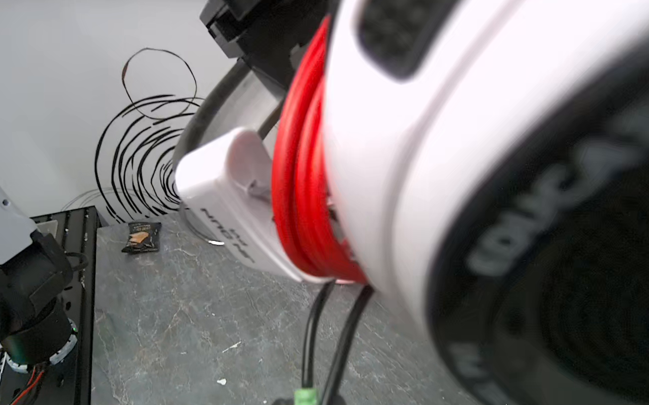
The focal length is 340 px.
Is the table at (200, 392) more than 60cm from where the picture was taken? no
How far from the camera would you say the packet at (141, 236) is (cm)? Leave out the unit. 55.3
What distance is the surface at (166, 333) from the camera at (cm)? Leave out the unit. 42.4
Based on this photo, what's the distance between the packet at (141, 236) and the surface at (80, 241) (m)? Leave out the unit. 0.106
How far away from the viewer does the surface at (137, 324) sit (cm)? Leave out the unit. 43.0
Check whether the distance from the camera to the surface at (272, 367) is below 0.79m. yes
